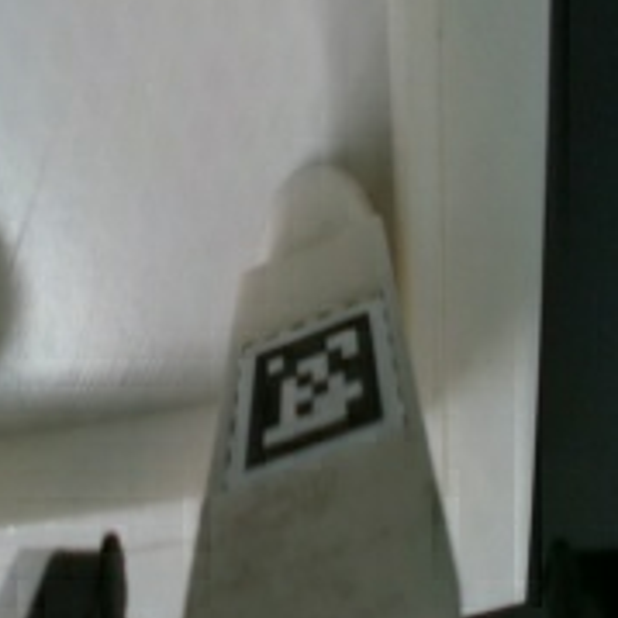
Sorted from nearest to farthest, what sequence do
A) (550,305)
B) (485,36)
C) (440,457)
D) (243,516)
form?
(243,516)
(485,36)
(440,457)
(550,305)

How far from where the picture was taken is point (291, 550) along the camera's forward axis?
6.7 cm

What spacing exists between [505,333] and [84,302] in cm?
10.6

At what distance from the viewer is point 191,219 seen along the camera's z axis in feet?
0.461

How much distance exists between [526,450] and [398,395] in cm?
6.2

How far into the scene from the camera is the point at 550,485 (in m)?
0.162

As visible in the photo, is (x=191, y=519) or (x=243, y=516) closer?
(x=243, y=516)

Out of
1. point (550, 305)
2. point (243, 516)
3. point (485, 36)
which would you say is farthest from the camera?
point (550, 305)

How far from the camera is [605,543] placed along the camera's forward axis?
0.167 metres

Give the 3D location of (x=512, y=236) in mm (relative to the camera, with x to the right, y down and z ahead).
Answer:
(43, -9, 115)

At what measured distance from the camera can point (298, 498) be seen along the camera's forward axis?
0.071 meters

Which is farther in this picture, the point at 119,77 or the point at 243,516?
the point at 119,77

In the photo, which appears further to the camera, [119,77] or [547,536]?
[547,536]

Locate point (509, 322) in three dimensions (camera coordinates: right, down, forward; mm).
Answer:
(44, 2, 120)

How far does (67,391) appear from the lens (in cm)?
15.2

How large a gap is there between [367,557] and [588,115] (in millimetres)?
106

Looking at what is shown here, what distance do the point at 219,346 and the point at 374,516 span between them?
89 millimetres

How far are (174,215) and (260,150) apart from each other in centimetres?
2.5

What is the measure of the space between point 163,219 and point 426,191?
0.222 feet

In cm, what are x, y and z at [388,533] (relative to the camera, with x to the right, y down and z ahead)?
(0.9, 1.5, 6.4)

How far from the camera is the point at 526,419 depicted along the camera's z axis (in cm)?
12.6

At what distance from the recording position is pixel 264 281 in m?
0.112

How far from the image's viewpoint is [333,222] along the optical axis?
0.123 metres
